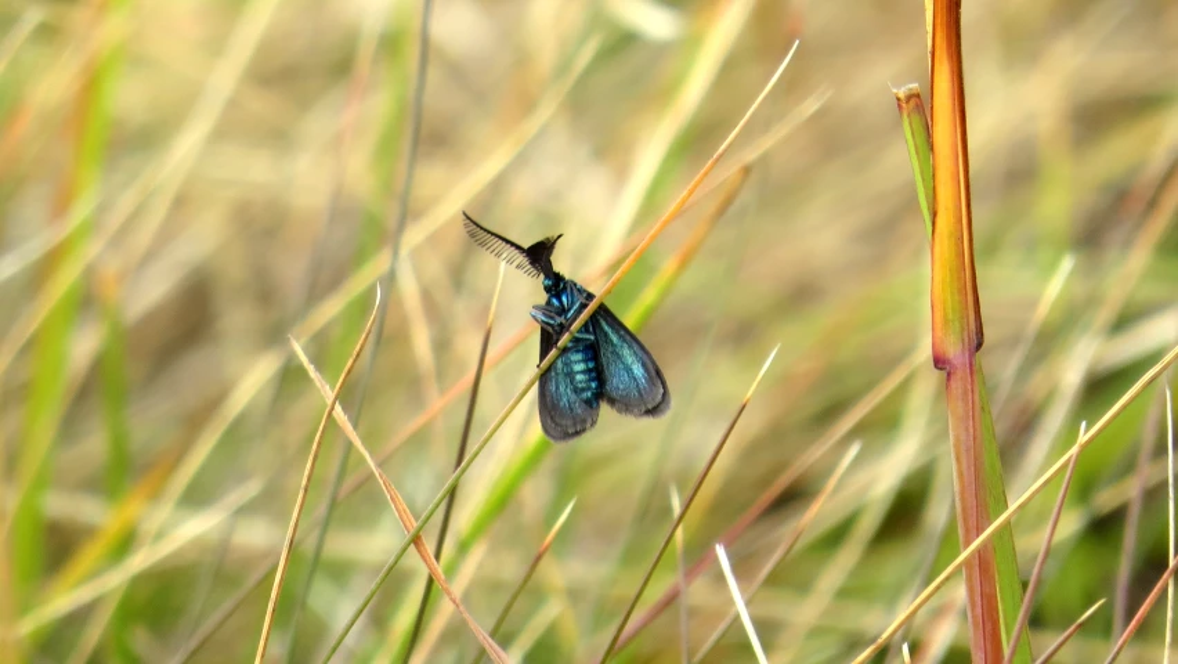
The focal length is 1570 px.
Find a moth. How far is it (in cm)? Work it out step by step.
Location: (586, 350)
Edge pixels: (468, 215), (633, 417)
Span in the image = sqrt((633 - 468)^2 + (417 - 215)^2) = 261 px
True span ≈ 2.0 cm
Depth = focal length * true span / span in the image = 1570 * 2.0 / 261 = 12.0 cm
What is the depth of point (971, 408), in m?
0.106
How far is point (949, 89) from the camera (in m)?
0.103
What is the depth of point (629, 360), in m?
0.121
